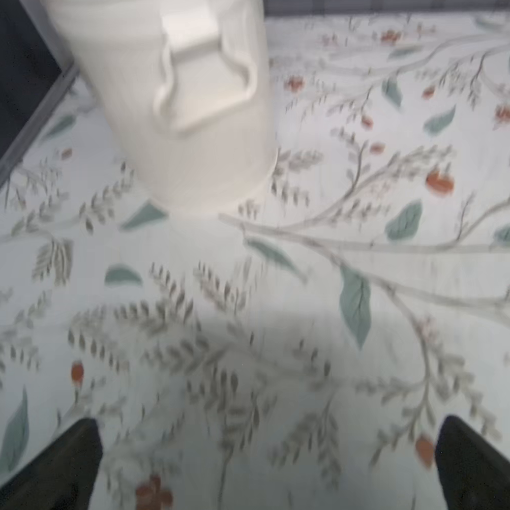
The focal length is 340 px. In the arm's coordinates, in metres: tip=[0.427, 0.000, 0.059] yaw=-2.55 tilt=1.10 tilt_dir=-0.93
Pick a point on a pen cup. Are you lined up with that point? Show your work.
Pen cup: pixel (168, 80)
Where the gripper would land if lowered vertically: (278, 455)
Error right in the image ≈ -0.032 m
Error up in the image ≈ 0.106 m
Image right, in the arm's axes = (cos(yaw), sin(yaw)) = (cos(-2.55), sin(-2.55)) = (-0.830, -0.558)
Image up, in the arm's axes = (-sin(yaw), cos(yaw)) = (0.558, -0.830)
Move = error right × image right + error up × image up = -0.032 × (-0.830, -0.558) + 0.106 × (0.558, -0.830) = (0.086, -0.070) m
New position = tip + move = (0.427, 0.000) + (0.086, -0.070) = (0.513, -0.070) m
Distance to move = √(0.086² + (-0.070)²) = 0.111 m
Lined up (within 0.02 m)? 0.111 ≥ 0.02, so no
